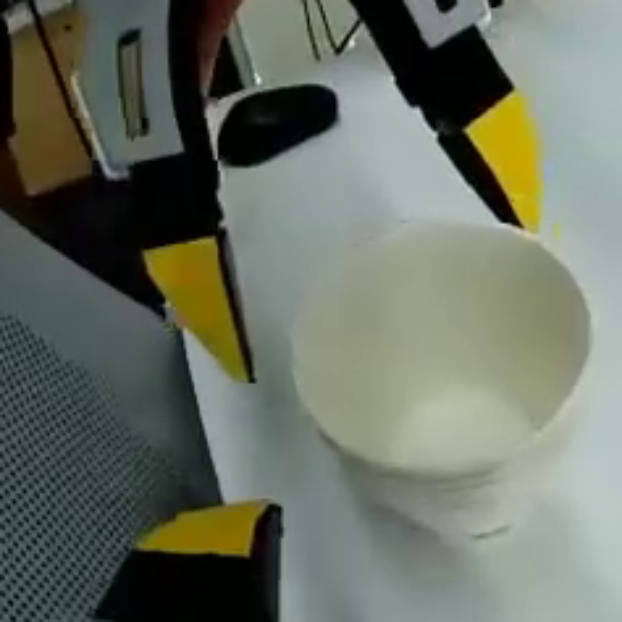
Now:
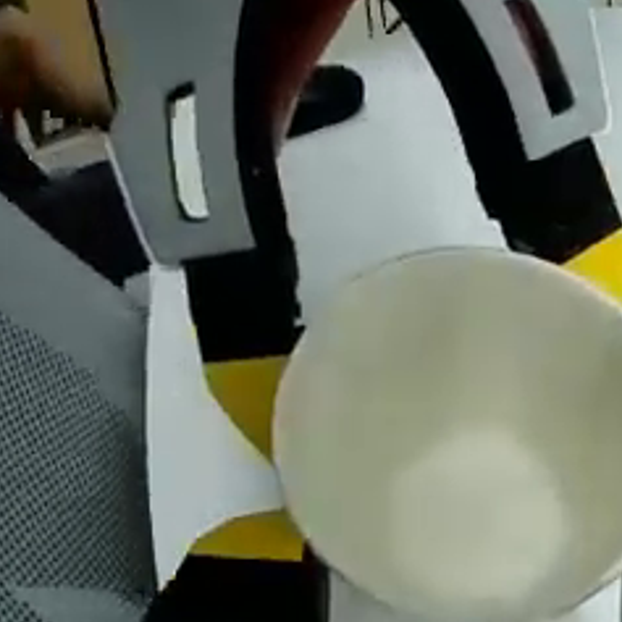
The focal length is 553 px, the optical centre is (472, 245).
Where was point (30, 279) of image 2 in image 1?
[65, 311]
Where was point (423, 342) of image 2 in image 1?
[473, 237]
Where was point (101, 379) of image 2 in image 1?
[145, 396]
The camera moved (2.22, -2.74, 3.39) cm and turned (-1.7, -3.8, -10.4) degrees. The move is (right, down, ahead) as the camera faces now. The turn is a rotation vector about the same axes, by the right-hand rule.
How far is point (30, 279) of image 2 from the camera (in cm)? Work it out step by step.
Same point in image 1: (65, 311)
Lens distortion: too large to triangulate
Depth by eye ~ 21.3 cm
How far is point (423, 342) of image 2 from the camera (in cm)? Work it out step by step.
Same point in image 1: (473, 237)
Lens distortion: small
Without the rotation = (473, 237) rotated by (1.7, 3.8, 10.4) degrees = (512, 224)
Disparity in y = 224 - 342 = -118 px
Pixels from centre = 224 - 245 = -21 px
Depth = (focal length * move down - pixels from centre * move ahead) / disparity = (553 * (-2.74) - (-21) * 3.39) / (-118) = (-1515.22 - (-71.19)) / (-118) = -1444.03 / (-118) = 12.2 cm
